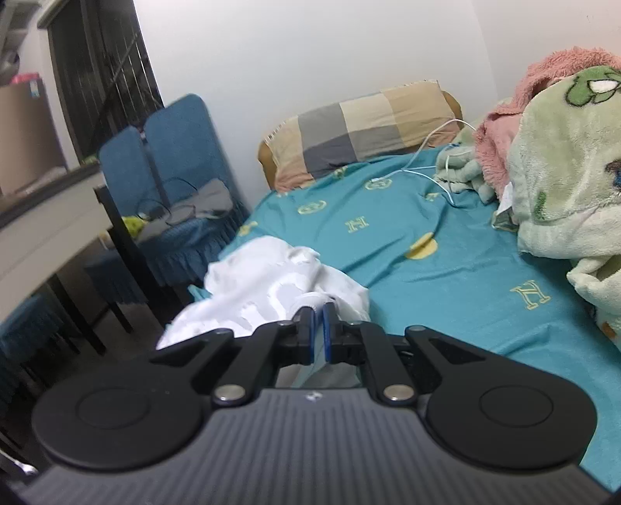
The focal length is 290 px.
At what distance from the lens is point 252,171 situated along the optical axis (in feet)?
4.330

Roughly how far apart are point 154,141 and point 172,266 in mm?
660

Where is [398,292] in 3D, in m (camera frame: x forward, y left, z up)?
(0.364, -0.107, -0.067)

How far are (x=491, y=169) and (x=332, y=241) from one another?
0.340 meters

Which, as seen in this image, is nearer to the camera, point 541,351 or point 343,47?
point 541,351

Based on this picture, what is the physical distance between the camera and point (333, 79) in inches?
42.62

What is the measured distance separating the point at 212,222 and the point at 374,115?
27.64 inches

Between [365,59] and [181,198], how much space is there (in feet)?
3.486

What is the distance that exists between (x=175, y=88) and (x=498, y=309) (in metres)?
1.517

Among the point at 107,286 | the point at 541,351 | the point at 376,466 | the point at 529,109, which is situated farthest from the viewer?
the point at 107,286

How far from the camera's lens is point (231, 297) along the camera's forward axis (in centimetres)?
27.6

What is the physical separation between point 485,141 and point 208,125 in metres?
1.176

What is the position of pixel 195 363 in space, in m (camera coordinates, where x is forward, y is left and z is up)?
(0.067, 0.032, -0.032)

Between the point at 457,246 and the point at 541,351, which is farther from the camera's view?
the point at 457,246

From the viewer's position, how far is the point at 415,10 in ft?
2.888

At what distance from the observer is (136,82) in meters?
1.219

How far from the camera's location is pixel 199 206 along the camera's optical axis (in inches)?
42.41

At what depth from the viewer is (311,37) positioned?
1.005 meters

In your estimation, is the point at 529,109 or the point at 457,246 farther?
the point at 457,246

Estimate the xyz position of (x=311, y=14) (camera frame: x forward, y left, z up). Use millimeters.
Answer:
(951, 21, 963)

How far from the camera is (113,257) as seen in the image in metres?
1.012

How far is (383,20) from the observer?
36.51 inches

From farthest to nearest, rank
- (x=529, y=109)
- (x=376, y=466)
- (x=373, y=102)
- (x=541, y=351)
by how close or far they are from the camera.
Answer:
(x=373, y=102) → (x=529, y=109) → (x=541, y=351) → (x=376, y=466)
